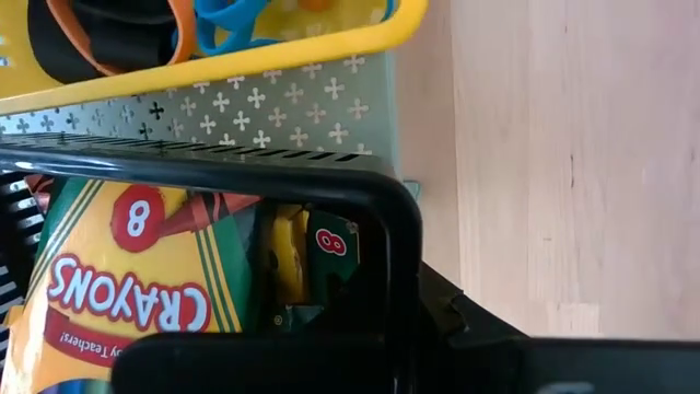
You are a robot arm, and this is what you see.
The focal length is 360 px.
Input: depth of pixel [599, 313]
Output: About 9.7in.
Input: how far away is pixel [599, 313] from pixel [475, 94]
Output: About 7.0in.
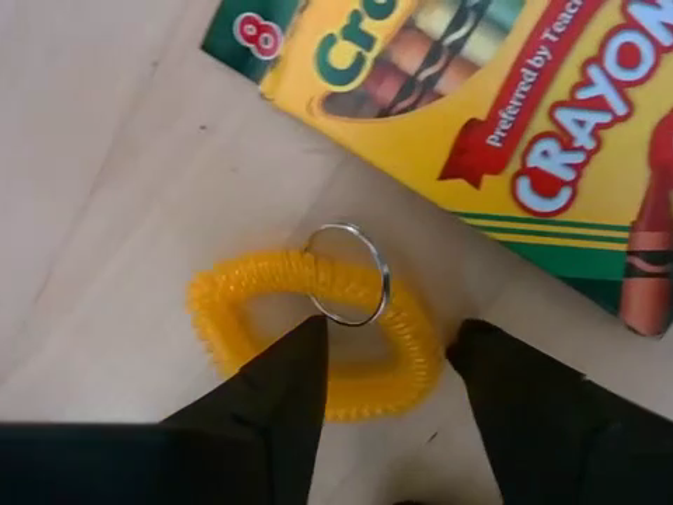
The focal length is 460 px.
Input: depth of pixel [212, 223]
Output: About 4.1in.
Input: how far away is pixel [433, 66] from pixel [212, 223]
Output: About 2.3in.
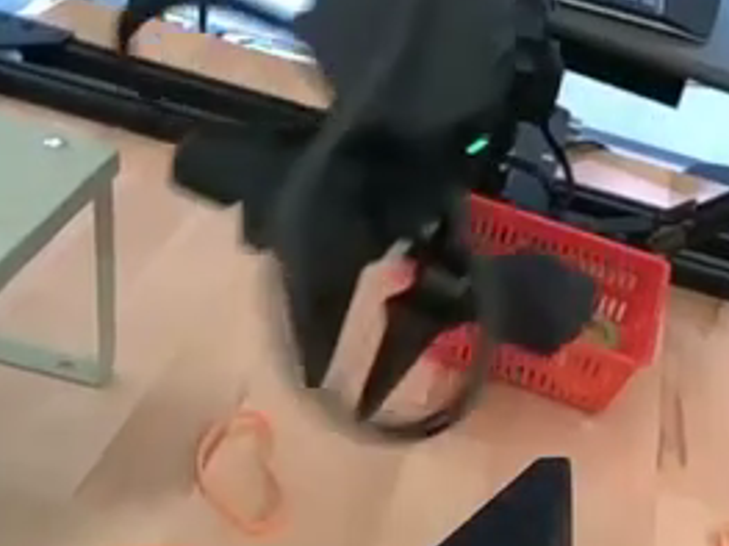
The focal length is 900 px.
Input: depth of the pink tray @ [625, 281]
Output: About 22.5in.
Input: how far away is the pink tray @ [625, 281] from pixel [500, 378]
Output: About 4.4in.
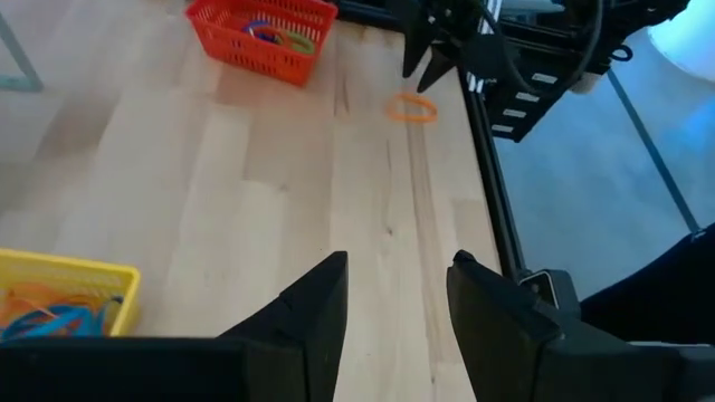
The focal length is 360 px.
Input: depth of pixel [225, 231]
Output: About 13.4in.
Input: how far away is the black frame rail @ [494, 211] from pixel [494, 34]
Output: About 7.5in.
